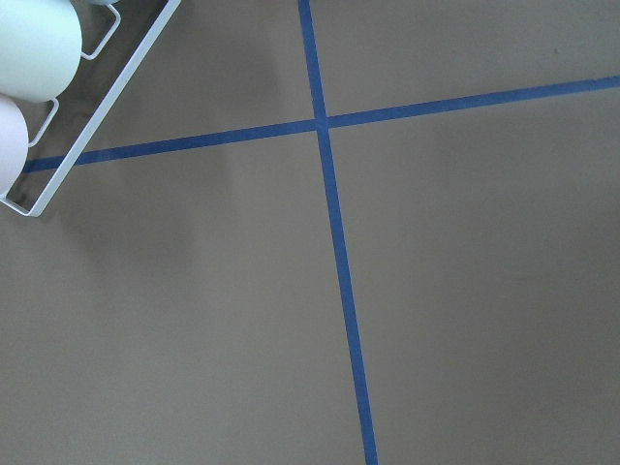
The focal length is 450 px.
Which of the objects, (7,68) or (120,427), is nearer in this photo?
(7,68)

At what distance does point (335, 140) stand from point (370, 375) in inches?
7.78

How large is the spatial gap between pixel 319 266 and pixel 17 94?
24.2cm

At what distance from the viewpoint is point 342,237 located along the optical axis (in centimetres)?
37.6

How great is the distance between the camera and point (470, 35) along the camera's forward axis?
0.381m

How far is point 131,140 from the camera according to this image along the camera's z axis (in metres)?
0.375

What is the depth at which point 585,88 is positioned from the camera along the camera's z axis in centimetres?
38.2

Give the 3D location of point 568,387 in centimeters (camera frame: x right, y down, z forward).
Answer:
(21.6, 12.8, 37.7)

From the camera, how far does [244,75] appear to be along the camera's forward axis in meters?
0.378

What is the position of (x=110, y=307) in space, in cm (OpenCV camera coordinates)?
(-16.5, 6.0, 37.2)

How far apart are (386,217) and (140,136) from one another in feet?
0.707

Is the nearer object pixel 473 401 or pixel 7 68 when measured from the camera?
pixel 7 68

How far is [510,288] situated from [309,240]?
173 millimetres

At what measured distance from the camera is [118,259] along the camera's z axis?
373 millimetres

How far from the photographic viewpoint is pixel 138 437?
371mm

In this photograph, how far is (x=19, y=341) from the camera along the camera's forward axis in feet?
1.216

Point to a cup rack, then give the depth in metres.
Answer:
(94, 120), 0.372 metres
